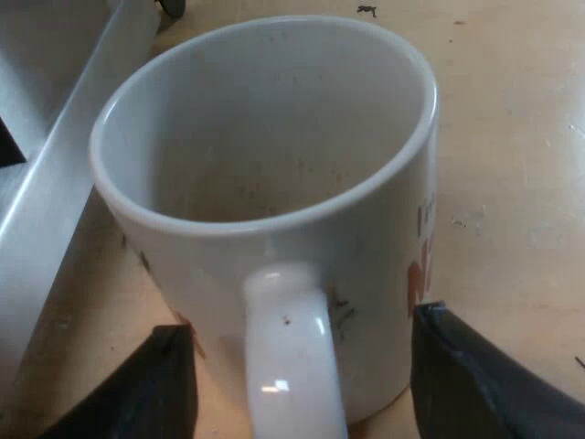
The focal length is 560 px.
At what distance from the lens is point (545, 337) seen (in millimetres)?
186

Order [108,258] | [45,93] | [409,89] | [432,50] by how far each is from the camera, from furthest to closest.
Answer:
[432,50] → [108,258] → [45,93] → [409,89]

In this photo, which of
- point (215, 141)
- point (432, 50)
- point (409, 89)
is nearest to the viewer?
point (409, 89)

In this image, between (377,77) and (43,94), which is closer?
(377,77)

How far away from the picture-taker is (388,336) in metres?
0.15

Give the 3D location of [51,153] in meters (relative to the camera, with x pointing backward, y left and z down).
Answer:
(-0.210, 0.093, -0.028)

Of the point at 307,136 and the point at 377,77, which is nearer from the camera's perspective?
the point at 377,77

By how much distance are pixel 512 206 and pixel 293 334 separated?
0.15 metres

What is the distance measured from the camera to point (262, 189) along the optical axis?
0.633 feet

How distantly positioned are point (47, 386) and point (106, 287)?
0.04 metres

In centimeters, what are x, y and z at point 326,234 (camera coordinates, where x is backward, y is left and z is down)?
(-11.2, -0.5, 0.1)

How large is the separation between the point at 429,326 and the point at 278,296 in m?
0.03

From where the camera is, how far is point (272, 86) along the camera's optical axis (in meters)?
0.17

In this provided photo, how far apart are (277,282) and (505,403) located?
4.9 cm

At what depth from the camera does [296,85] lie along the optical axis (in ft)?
0.55

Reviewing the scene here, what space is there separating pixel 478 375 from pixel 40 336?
0.18 m

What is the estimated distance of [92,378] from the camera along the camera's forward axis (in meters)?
0.20

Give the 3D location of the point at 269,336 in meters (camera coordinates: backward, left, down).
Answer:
(-0.105, 0.006, 0.020)

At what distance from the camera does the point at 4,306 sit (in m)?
0.18

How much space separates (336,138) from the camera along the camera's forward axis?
6.97 inches

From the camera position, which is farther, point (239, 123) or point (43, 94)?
point (43, 94)

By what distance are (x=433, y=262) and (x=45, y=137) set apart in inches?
6.05

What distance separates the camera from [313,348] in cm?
10.3
